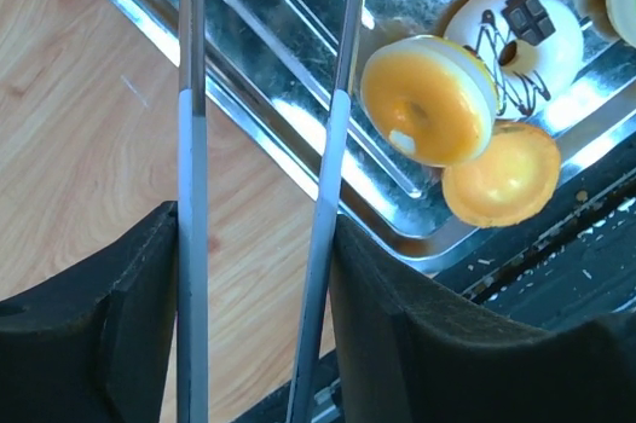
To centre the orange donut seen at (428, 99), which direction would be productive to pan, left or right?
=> right
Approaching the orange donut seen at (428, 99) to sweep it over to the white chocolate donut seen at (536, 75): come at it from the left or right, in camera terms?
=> left
